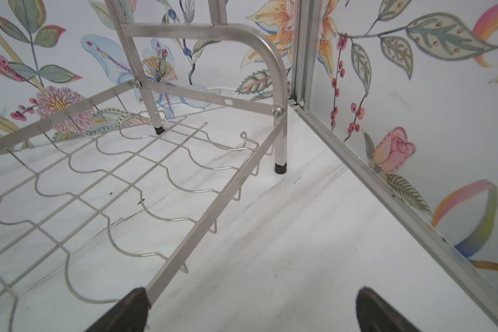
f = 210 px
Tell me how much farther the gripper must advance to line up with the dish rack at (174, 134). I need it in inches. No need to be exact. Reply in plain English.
Depth-wise, along the approach, the dish rack at (174, 134) lies in front of the fingers by 12 inches.
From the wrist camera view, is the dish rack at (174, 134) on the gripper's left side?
Yes
